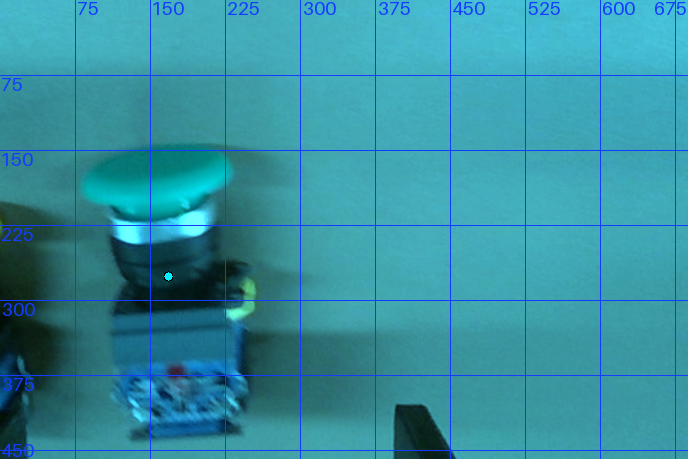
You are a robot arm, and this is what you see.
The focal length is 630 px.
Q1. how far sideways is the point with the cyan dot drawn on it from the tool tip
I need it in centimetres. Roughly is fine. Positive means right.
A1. -1

